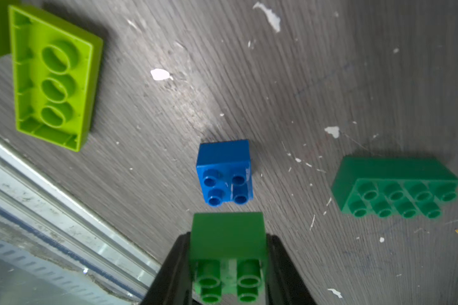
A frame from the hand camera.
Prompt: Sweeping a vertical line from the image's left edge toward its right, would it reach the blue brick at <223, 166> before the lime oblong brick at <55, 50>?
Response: No.

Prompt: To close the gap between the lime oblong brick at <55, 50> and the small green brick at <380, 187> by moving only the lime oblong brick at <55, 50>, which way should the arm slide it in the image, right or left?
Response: Right.

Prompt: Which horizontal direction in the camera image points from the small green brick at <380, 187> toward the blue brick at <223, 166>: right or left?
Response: Left.

